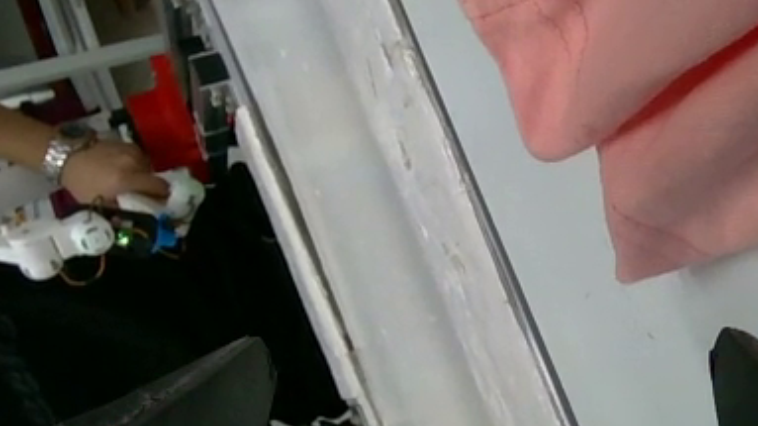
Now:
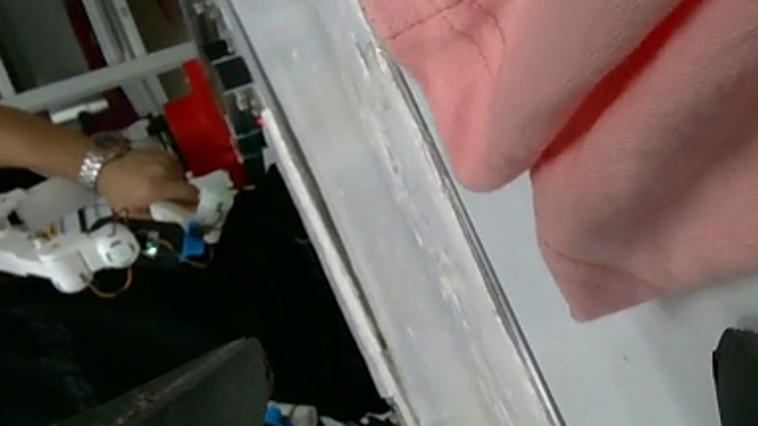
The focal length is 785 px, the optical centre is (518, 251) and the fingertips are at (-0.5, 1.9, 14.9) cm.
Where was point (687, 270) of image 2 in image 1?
[738, 235]
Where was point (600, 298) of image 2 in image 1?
[649, 260]
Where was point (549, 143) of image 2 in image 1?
[629, 117]
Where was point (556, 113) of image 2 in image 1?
[646, 89]
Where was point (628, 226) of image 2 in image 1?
[694, 193]
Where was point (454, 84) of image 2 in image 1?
[532, 64]
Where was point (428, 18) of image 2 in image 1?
[519, 3]
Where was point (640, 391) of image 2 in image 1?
[663, 363]
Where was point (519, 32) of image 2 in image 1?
[605, 20]
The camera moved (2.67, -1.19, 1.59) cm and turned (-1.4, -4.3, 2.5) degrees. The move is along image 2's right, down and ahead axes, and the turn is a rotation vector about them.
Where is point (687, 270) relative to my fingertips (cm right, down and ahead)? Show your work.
In image 1: (738, 235)
Lens distortion: small
With the camera's turn undone = (738, 235) rotated by (1.4, 4.3, -2.5) degrees = (802, 204)
Disparity in x = 802 - 687 = 115 px
Pixels from centre = 802 - 518 = 284 px
Depth = (focal length · move right - pixels from centre · move ahead) / disparity = (785 · 2.67 - 284 · 1.59) / 115 = (2095.95 - 451.56) / 115 = 1644.39 / 115 = 14.3 cm
Right of the camera = (x - centre x) · depth / focal length = (687 - 518) · 14.3 / 785 = 3.1 cm
Down from the camera = (y - centre y) · depth / focal length = (270 - 251) · 14.3 / 785 = 0.3 cm
Offset = (right, down, depth) - fingertips = (3.1, 0.3, 14.3) - (-0.5, 1.9, 14.9) = (3.6, -1.6, -0.6) cm
If I closed now, would that point be between the fingertips? maybe
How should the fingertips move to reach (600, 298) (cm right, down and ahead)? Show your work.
In image 1: (649, 260)
Lens distortion: small
With the camera's turn undone = (649, 260) rotated by (1.4, 4.3, -2.5) degrees = (710, 234)
Disparity in x = 710 - 600 = 110 px
Pixels from centre = 710 - 518 = 192 px
Depth = (focal length · move right - pixels from centre · move ahead) / disparity = (785 · 2.67 - 192 · 1.59) / 110 = (2095.95 - 305.28) / 110 = 1790.67 / 110 = 16.3 cm
Right of the camera = (x - centre x) · depth / focal length = (600 - 518) · 16.3 / 785 = 1.7 cm
Down from the camera = (y - centre y) · depth / focal length = (298 - 251) · 16.3 / 785 = 1.0 cm
Offset = (right, down, depth) - fingertips = (1.7, 1.0, 16.3) - (-0.5, 1.9, 14.9) = (2.2, -0.9, 1.4) cm
If I closed now, would that point be between the fingertips? no
